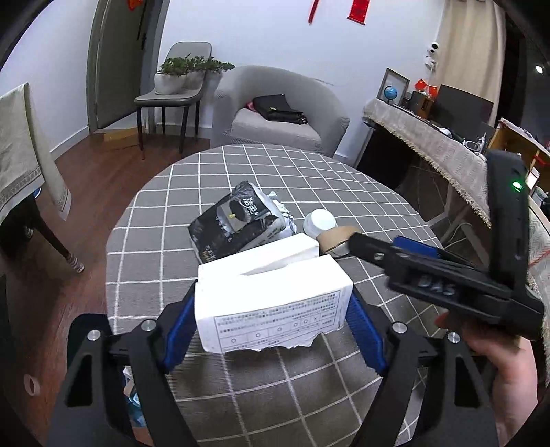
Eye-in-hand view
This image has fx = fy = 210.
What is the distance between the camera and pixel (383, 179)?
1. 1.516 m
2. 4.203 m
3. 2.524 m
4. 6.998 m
1
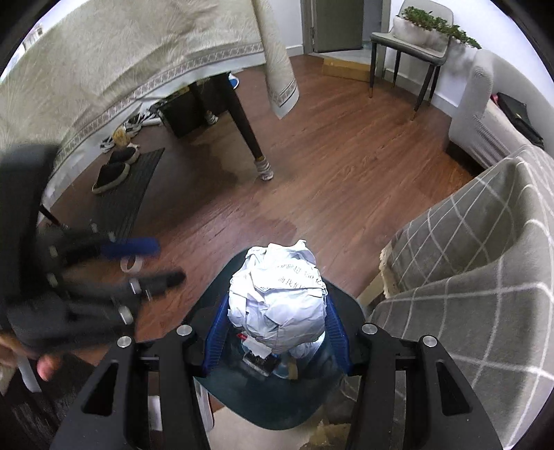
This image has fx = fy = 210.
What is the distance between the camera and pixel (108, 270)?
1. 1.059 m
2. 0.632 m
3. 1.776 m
2
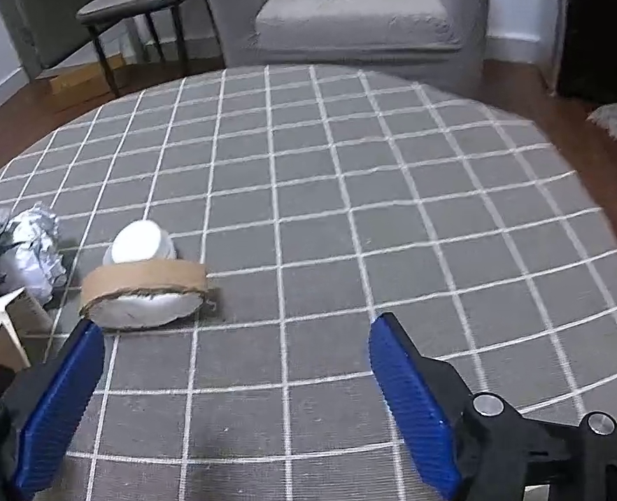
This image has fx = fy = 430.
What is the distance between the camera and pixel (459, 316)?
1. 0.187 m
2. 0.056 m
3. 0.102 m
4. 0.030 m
1
